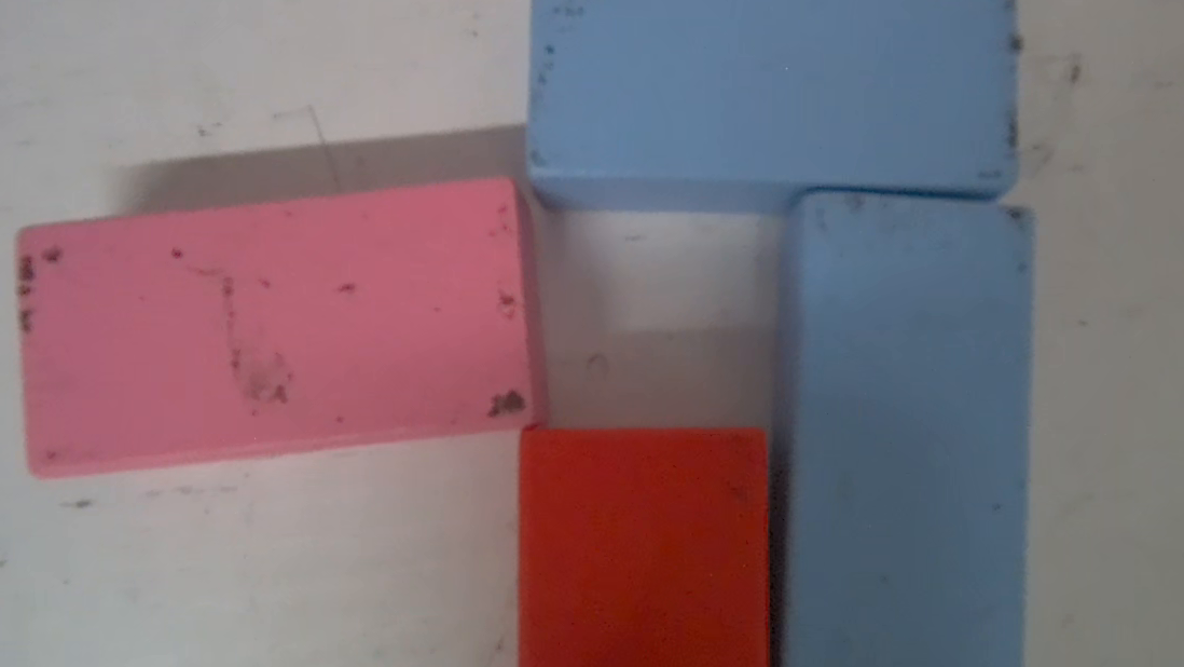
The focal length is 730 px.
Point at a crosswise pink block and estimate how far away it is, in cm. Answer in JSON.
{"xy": [324, 321], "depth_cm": 8.7}
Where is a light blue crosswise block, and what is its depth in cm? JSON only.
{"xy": [741, 78], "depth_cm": 9.0}
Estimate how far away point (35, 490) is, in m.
0.10
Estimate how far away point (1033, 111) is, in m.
0.10
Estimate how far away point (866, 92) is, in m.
0.09
